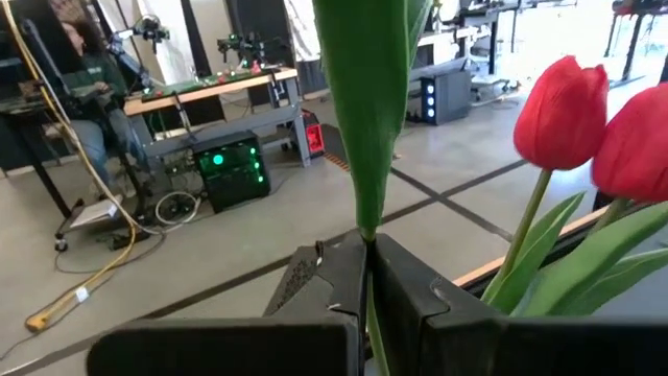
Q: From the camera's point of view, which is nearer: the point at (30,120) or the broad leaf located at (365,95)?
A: The broad leaf located at (365,95).
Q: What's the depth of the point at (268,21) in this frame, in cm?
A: ~405.6 cm.
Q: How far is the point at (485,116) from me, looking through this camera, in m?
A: ~3.436 m.
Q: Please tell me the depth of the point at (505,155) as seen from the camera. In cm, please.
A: ~263.8 cm.
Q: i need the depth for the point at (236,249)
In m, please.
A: ~2.045 m.
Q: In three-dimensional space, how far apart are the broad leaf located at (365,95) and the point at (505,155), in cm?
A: ~288.4 cm.
